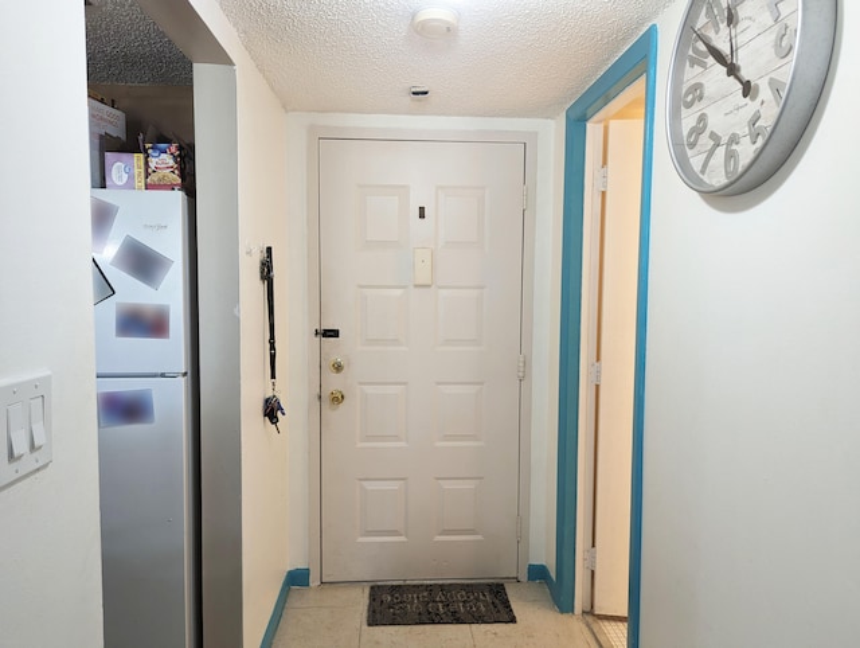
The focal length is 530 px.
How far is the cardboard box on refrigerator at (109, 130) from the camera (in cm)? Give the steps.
Edge pixels: (92, 98), (96, 188)
Real size ≈ 29.4 cm
Apparent size = √((96 - 92)² + (188 - 98)²) = 90 px
Depth = focal length · real size / apparent size = 530 · 29.4 / 90 = 173.1 cm
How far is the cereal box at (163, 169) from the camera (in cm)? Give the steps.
Edge pixels: (163, 143), (163, 190)
Real size ≈ 14.9 cm
Apparent size = 190 - 143 = 47 px
Depth = focal length · real size / apparent size = 530 · 14.9 / 47 = 168.0 cm
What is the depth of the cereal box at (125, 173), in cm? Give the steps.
Edge pixels: (104, 170), (145, 170)
Real size ≈ 13.0 cm
Apparent size = 145 - 104 = 41 px
Depth = focal length · real size / apparent size = 530 · 13.0 / 41 = 168.0 cm
